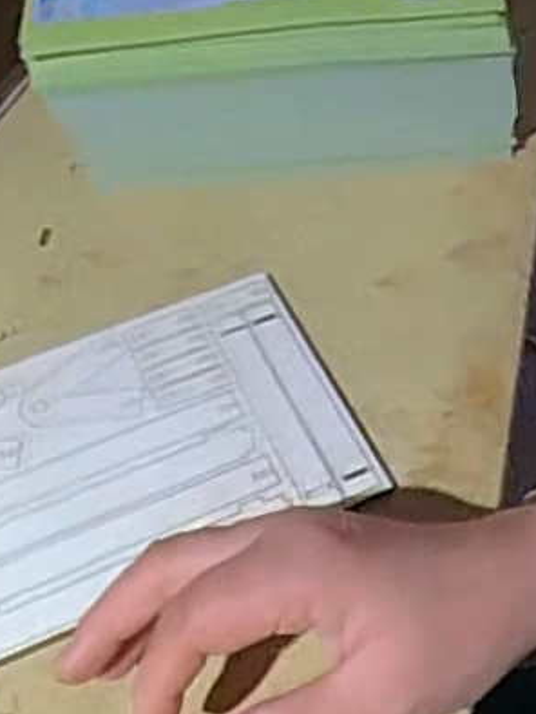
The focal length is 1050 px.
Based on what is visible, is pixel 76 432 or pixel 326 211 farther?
pixel 326 211

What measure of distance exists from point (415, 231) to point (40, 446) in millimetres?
204

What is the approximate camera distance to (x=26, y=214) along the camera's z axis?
53.2 cm

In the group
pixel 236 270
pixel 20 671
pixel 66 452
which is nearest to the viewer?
pixel 20 671

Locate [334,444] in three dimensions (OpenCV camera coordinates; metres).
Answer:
(0.027, 0.036, 0.428)

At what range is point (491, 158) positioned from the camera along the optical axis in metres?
0.526

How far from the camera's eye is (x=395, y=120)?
0.500m

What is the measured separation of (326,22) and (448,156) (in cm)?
9.9

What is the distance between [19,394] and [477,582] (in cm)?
22.1

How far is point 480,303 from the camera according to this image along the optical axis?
479 millimetres

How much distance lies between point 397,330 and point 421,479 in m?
0.079

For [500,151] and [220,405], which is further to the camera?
[500,151]

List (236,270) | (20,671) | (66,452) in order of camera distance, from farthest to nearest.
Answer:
(236,270), (66,452), (20,671)

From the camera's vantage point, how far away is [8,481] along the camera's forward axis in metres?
0.430

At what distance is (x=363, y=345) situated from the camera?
1.530 ft

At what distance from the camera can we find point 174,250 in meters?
0.513

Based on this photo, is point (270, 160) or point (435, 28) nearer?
point (435, 28)

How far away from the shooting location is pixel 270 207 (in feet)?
1.716

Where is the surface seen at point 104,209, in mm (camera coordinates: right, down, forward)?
(-81, -73, 524)

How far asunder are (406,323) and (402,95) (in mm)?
107

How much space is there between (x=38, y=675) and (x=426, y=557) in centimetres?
15.3

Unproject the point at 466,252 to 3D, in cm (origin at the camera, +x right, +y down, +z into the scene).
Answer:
(9.4, -5.0, 49.9)

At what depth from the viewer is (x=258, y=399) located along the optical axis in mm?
447
